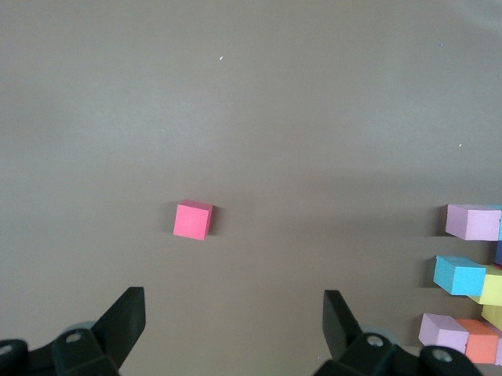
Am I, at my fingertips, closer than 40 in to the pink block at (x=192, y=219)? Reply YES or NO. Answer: YES.
